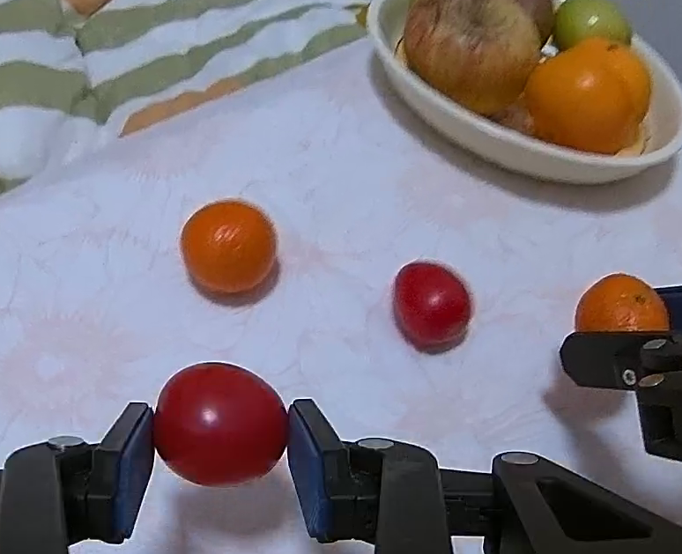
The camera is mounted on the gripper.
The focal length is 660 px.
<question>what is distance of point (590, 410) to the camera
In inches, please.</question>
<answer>approx. 9.8 inches</answer>
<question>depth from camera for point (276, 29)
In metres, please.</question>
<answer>approx. 0.656 metres</answer>
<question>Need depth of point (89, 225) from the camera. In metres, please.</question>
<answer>approx. 0.273 metres</answer>
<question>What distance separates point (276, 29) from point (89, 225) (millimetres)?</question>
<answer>approx. 453 millimetres</answer>
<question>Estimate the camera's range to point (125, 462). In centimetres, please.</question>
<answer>approx. 11.1 centimetres</answer>
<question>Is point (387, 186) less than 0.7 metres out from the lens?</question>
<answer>yep</answer>
